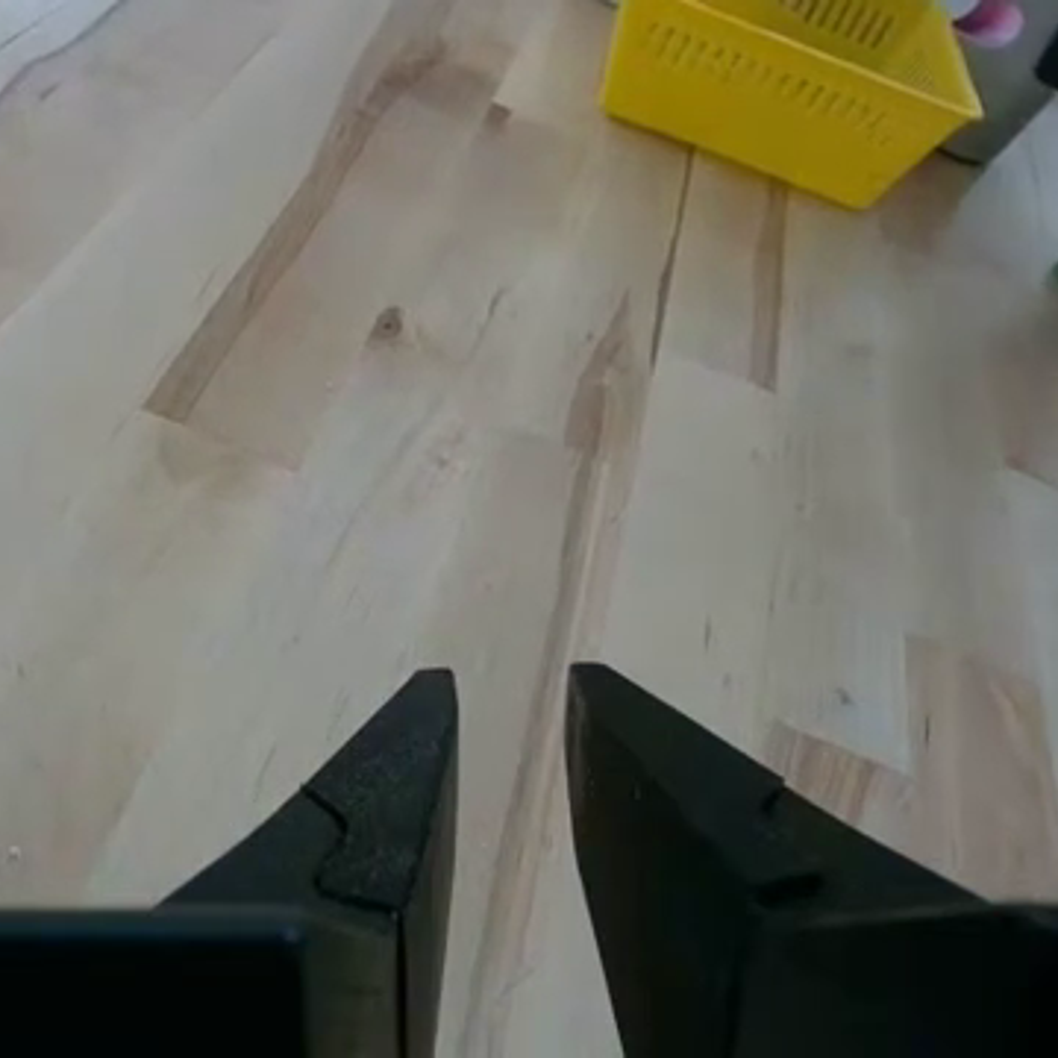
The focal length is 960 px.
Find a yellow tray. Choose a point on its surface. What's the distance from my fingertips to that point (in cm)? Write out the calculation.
Where the fingertips would meet: at (514, 705), depth ~ 11.0 cm
Yellow tray: at (812, 86), depth ~ 37.2 cm
Forward = object depth - fingertip depth = 37.2 - 11.0 = 26.2 cm
Right of the fingertips ~ 14.2 cm
Down from the fingertips ~ -19.7 cm
Straight-line distance = sqrt(forward**2 + right**2 + down**2) = sqrt(26.2**2 + 14.2**2 + (-19.7)**2) = 35.7 cm
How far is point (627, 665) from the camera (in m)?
0.238
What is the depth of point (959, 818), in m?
0.238
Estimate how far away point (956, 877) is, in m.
0.227
